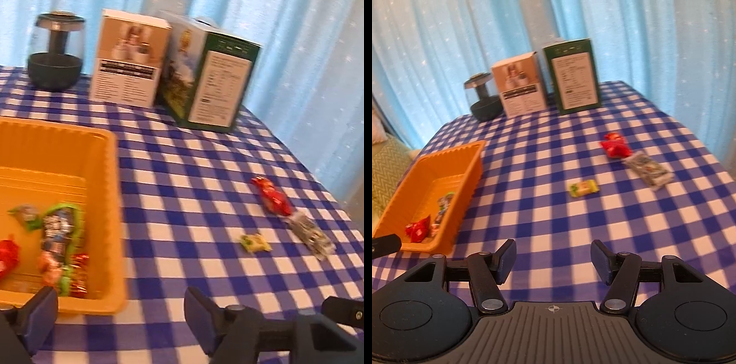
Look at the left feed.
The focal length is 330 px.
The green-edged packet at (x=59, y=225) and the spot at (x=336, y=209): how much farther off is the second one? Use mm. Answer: 290 millimeters
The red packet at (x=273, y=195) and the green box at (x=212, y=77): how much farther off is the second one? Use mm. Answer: 112 millimeters
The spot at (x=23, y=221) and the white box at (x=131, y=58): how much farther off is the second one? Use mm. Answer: 295 millimeters
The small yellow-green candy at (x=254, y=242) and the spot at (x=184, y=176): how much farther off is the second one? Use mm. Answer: 90 millimeters
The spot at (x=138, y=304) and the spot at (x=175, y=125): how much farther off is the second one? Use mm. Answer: 351 millimeters
